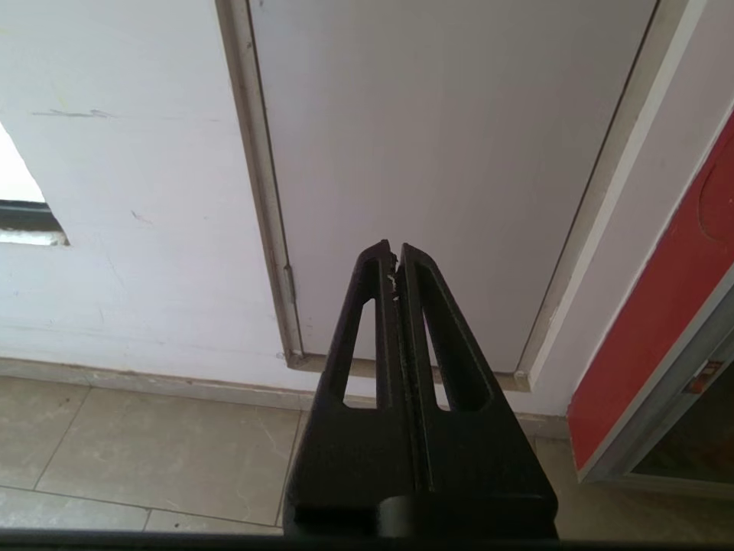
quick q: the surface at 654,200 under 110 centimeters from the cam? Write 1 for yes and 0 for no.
1
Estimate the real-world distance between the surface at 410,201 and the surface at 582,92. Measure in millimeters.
Roughly 283 millimeters in a straight line.
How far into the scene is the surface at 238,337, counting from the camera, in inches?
41.9 inches or so.
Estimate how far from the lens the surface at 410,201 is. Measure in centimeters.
Looks like 80.4 centimeters.
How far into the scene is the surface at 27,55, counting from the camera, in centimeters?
Looks like 66.7 centimeters.
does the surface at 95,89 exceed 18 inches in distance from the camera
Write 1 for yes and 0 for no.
1
